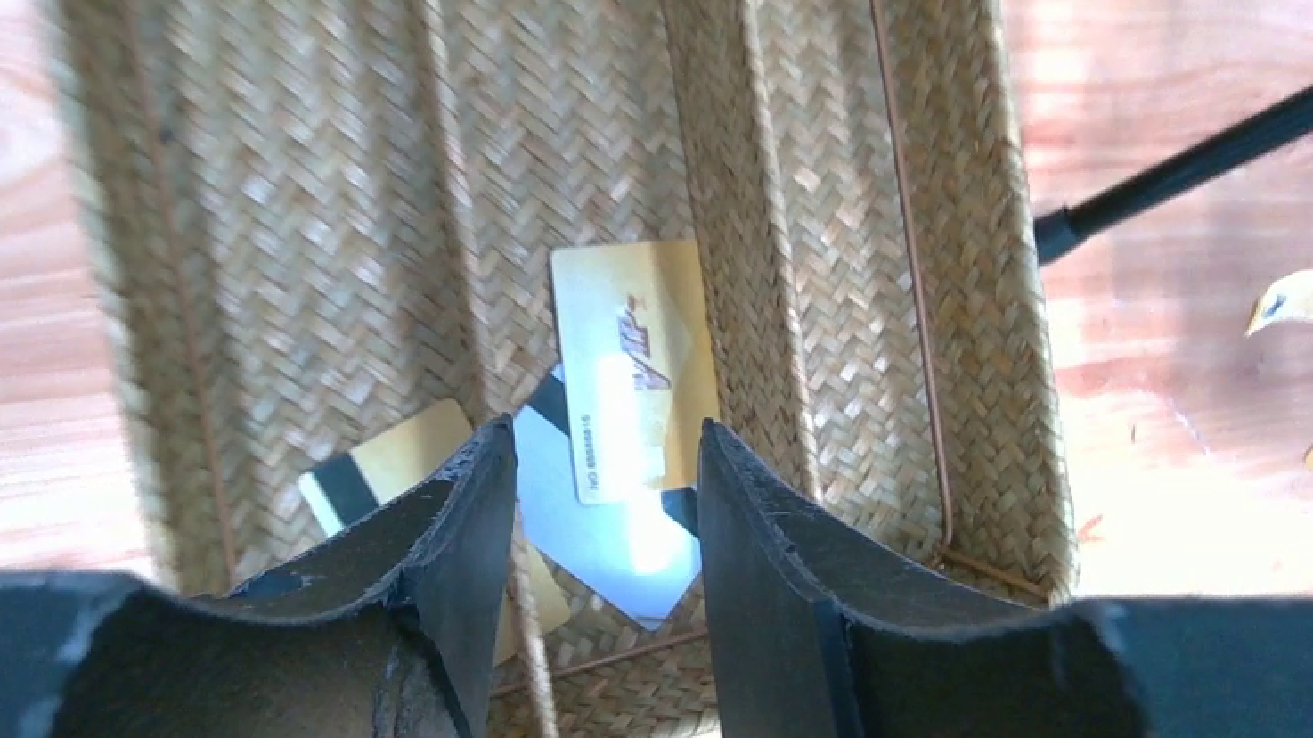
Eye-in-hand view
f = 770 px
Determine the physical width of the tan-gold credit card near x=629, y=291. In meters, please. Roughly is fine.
I'd say 0.05 meters.
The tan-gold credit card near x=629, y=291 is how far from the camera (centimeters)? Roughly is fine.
I'd estimate 26 centimeters.
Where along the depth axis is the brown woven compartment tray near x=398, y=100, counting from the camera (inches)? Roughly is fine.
It's roughly 9 inches from the lens.
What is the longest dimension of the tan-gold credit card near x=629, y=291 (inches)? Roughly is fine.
around 3 inches
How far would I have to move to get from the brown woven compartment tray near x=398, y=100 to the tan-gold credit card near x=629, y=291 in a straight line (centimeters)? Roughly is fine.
Close to 10 centimeters.
